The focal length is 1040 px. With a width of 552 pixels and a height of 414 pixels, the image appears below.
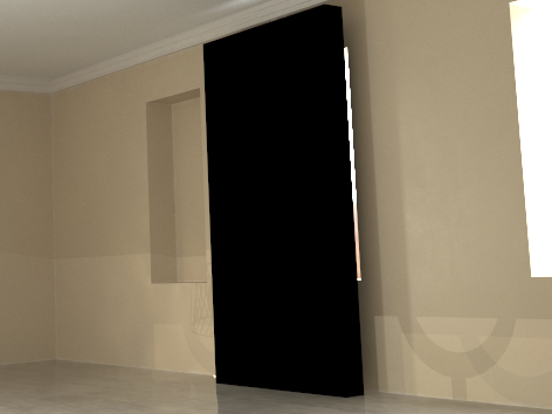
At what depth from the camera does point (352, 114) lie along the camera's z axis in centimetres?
594

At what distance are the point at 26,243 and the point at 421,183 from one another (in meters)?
4.18

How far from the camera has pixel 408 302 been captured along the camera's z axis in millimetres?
5625

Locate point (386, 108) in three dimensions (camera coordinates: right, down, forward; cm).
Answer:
(61, -55, 573)

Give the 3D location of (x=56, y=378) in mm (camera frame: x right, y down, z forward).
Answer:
(-1507, 1171, 7177)

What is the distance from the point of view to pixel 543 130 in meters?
5.17

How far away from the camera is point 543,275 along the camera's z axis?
5069mm

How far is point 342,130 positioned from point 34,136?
3.81m

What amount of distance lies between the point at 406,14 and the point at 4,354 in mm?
4603

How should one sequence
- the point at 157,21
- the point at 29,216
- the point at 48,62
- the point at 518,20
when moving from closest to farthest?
the point at 518,20
the point at 157,21
the point at 48,62
the point at 29,216

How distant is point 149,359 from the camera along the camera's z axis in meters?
7.60

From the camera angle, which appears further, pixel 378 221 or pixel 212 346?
pixel 212 346

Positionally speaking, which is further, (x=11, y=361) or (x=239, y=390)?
(x=11, y=361)

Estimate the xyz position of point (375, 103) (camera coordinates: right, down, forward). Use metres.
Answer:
(0.56, -0.58, 5.80)

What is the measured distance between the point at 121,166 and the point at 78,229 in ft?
2.68

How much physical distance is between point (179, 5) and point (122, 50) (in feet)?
4.63

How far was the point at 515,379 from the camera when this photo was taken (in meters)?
5.10

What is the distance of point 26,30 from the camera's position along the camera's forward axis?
6951mm

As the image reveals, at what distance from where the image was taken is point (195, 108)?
7.55 meters

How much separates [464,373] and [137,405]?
68.1 inches

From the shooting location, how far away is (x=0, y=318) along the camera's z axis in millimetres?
8397

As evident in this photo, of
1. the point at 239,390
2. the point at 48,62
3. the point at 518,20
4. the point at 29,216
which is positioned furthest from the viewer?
the point at 29,216
